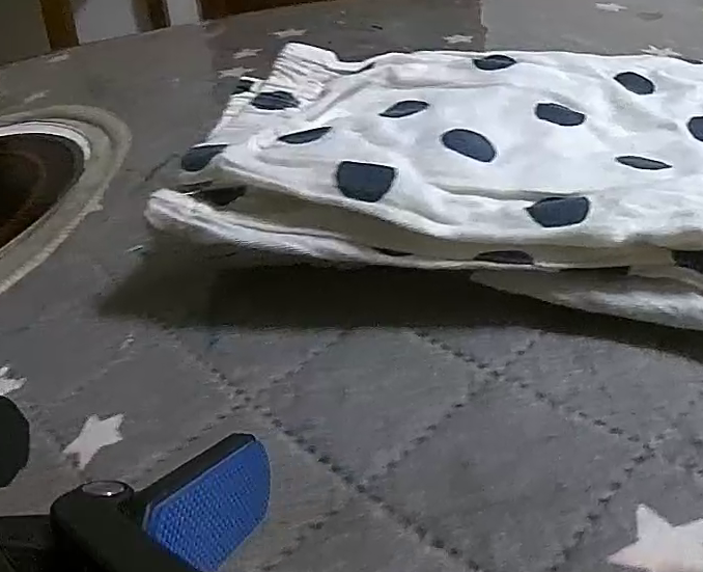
1. What depth would a depth sensor at the camera report for point (7, 184)?
41.4 centimetres.
2. What depth would a depth sensor at the camera report for point (535, 309)?
23.4 centimetres.
3. What depth would a depth sensor at the camera report for point (173, 17)?
227.1 centimetres.
